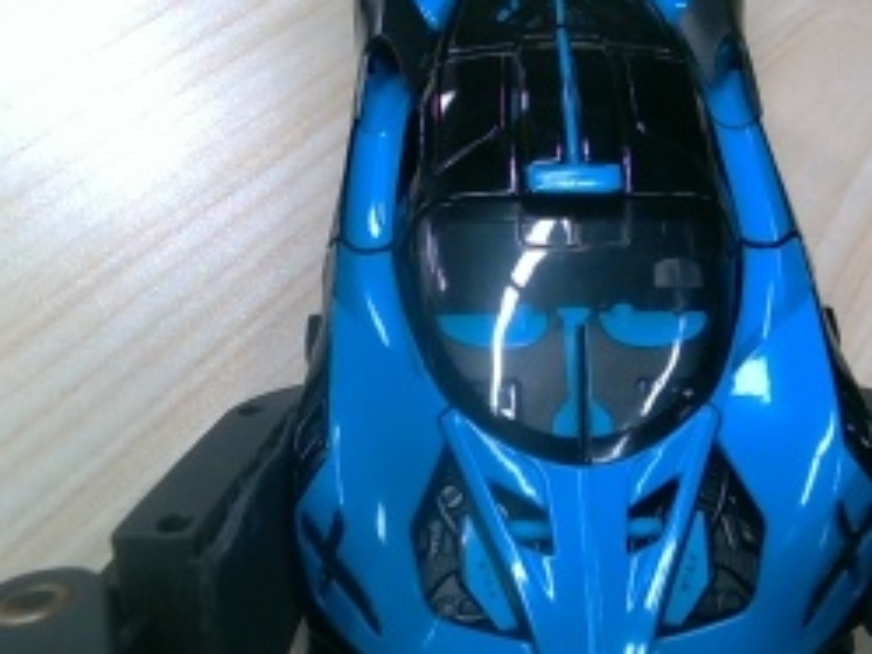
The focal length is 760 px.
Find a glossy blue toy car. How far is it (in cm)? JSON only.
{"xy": [586, 459], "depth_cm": 7.7}
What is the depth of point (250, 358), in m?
0.12
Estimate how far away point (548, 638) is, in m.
0.07
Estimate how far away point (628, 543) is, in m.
0.07
